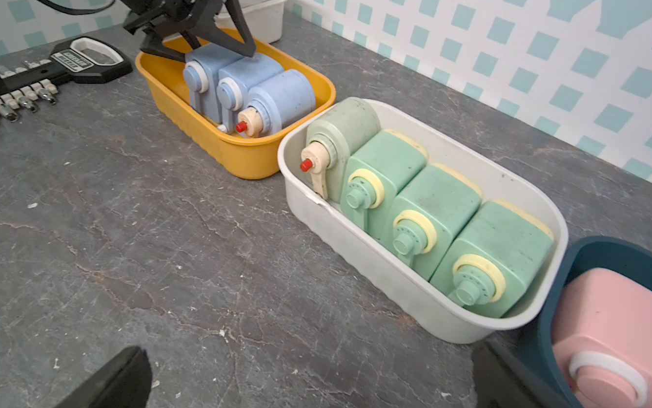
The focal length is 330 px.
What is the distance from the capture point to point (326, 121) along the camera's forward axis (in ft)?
1.01

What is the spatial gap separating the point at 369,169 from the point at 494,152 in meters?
0.26

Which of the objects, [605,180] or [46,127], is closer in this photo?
[46,127]

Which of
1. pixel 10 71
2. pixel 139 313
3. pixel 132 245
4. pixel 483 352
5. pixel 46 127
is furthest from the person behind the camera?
pixel 10 71

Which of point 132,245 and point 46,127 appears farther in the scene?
point 46,127

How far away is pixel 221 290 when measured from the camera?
287mm

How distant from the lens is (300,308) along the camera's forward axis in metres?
0.29

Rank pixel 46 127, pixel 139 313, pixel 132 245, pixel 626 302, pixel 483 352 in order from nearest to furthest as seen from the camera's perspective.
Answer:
pixel 483 352 < pixel 626 302 < pixel 139 313 < pixel 132 245 < pixel 46 127

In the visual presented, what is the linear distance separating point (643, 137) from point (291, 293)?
0.51 meters

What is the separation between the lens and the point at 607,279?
0.24 m

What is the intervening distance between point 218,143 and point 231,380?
0.20 m

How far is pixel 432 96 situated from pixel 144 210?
17.50 inches

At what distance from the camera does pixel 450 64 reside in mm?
572

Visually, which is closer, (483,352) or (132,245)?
(483,352)

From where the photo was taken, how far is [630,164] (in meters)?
0.48

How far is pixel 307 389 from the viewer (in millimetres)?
249

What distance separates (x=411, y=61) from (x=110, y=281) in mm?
576

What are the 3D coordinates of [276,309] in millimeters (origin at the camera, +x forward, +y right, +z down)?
(283, -43, 83)

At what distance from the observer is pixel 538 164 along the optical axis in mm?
451

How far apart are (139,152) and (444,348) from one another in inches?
14.82

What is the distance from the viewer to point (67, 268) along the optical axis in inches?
11.08

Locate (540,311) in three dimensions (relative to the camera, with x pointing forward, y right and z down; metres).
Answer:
(0.240, 0.147, 0.068)

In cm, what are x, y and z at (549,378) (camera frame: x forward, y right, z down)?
(21.3, 13.4, 9.8)
